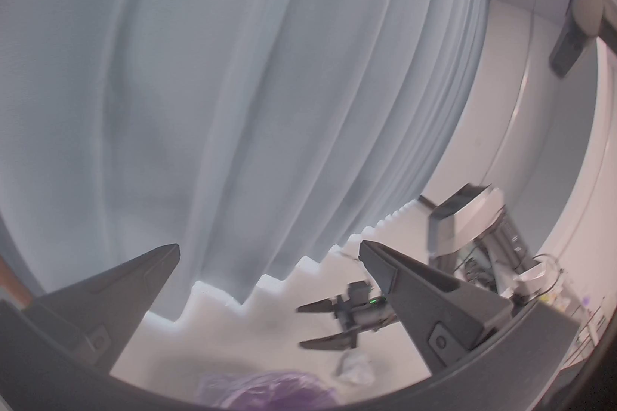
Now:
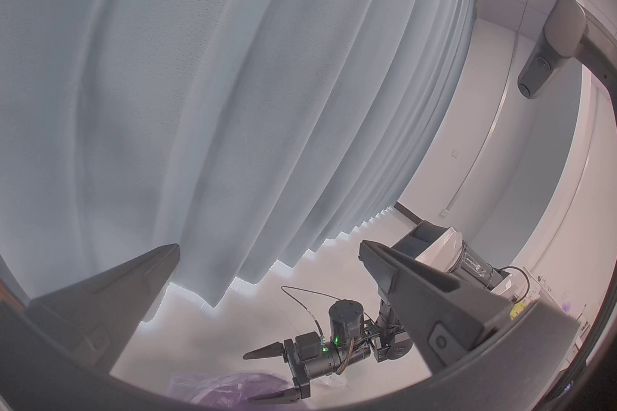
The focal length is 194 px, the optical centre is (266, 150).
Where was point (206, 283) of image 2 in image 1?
[234, 281]
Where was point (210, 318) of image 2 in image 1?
[238, 317]
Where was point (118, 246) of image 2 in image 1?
[148, 245]
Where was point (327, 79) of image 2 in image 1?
[357, 65]
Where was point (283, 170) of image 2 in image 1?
[316, 161]
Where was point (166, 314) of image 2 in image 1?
[194, 312]
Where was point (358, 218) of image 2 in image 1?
[385, 210]
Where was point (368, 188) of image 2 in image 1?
[394, 180]
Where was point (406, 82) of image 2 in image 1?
[430, 69]
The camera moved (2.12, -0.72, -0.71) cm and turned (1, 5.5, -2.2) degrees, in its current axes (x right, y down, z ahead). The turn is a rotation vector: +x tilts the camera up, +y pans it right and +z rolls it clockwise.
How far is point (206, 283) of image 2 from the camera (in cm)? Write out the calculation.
Same point in image 1: (234, 281)
Lens distortion: too large to triangulate
Depth by eye ≈ 44.4 cm
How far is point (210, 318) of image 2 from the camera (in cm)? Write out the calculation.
Same point in image 1: (238, 317)
Lens distortion: too large to triangulate
Depth by eye ≈ 44.2 cm
